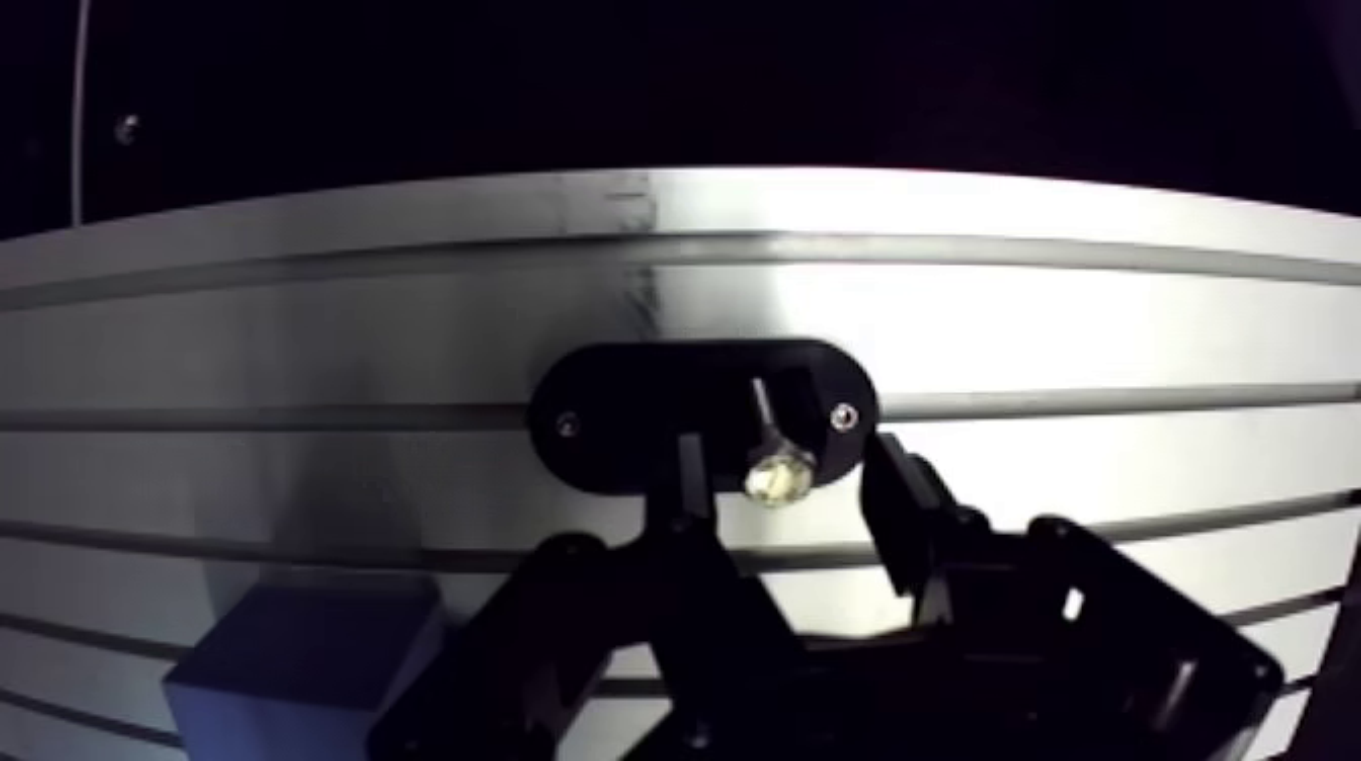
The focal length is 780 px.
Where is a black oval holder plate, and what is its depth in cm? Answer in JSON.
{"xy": [608, 415], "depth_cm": 22.9}
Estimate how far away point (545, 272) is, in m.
0.229
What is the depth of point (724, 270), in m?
0.228
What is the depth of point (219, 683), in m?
0.190
